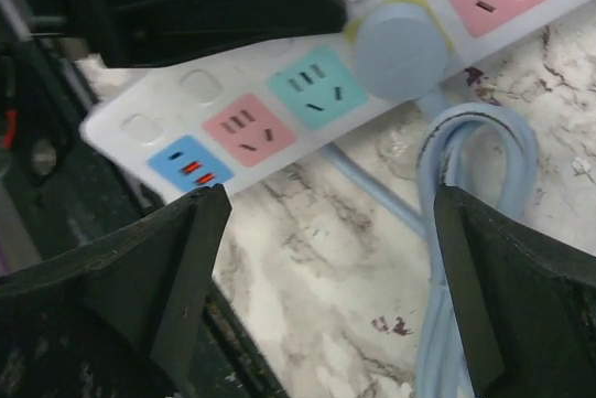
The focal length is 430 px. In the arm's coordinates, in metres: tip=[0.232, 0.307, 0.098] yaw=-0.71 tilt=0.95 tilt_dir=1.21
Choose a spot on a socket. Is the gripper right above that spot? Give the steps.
Socket: at (247, 128)
Spot straight below the gripper: (404, 179)
Gap right in the image ≈ -0.060 m
Gap up in the image ≈ 0.027 m
Image right, in the arm's axes = (cos(yaw), sin(yaw)) = (cos(-0.71), sin(-0.71)) = (0.758, -0.652)
Image up, in the arm's axes = (-sin(yaw), cos(yaw)) = (0.652, 0.758)
Move = gap right · image right + gap up · image up = -0.060 · (0.758, -0.652) + 0.027 · (0.652, 0.758) = (-0.028, 0.060) m
New position = tip + move = (0.232, 0.307) + (-0.028, 0.060) = (0.204, 0.367) m
Distance to move = √((-0.028)² + 0.060²) = 0.066 m
Lined up (within 0.02 m)? 0.066 ≥ 0.02, so no
